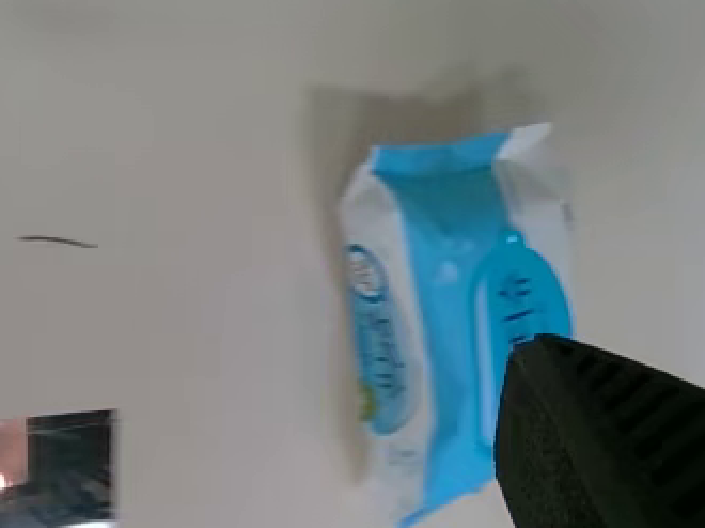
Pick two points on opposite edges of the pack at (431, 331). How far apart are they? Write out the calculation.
True size: about 7.6 cm
Edges: (354, 342), (572, 312)
Size in the image = sqrt((572 - 354)^2 + (342 - 312)^2) = 220 px
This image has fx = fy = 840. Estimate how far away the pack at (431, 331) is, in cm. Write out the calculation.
Distance from the camera = focal length * true size / size in the image = 840 * 7.6 / 220 = 29.0 cm
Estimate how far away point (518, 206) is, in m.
0.28
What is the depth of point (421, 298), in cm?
26.9
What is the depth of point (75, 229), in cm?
25.6
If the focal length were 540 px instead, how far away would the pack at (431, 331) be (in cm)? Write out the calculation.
Distance from the camera = focal length * true size / size in the image = 540 * 7.6 / 220 = 18.7 cm
